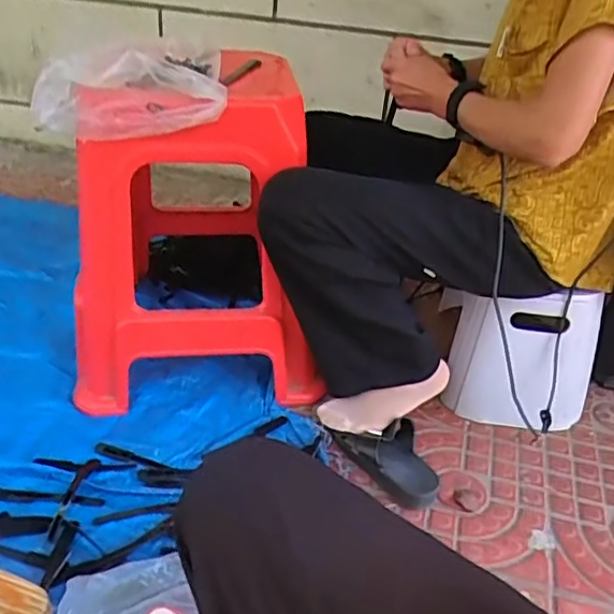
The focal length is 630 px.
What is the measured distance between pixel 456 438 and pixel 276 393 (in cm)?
30.7

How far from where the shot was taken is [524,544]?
869 mm

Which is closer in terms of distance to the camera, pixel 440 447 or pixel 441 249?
pixel 441 249

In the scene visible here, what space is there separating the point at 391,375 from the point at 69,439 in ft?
1.678

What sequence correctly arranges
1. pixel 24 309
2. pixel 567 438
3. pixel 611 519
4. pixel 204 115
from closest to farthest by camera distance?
pixel 204 115 < pixel 611 519 < pixel 567 438 < pixel 24 309

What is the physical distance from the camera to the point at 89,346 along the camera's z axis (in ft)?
3.335

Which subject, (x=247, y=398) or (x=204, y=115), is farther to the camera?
(x=247, y=398)

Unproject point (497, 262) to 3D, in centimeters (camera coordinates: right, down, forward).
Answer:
(27.0, -6.3, 89.4)

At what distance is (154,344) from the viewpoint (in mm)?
986

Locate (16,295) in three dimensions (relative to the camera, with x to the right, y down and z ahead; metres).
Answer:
(-0.606, -0.024, 1.323)

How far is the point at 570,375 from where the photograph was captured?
3.395 feet

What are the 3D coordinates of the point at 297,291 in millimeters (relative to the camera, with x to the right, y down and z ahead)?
(-13, -22, 894)

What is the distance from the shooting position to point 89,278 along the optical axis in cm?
95.2

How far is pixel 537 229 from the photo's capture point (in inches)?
33.09

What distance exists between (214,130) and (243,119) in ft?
0.138

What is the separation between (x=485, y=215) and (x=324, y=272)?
232mm

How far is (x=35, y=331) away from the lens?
1.204 m

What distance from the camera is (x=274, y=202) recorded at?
0.836m

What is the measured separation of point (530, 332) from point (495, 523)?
296mm

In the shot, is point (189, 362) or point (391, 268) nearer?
point (391, 268)

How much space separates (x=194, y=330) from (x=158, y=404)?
16.6cm

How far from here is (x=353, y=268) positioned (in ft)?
2.835

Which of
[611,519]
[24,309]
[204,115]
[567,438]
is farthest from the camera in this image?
[24,309]
